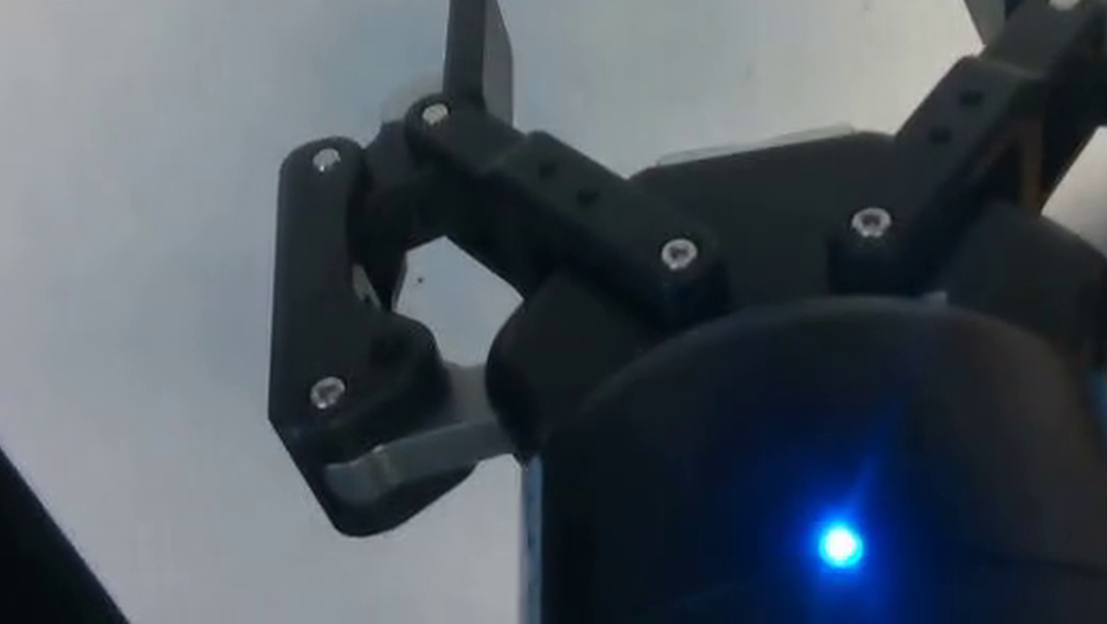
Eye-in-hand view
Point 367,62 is 0 millimeters above the table.
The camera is 300 millimeters above the table.
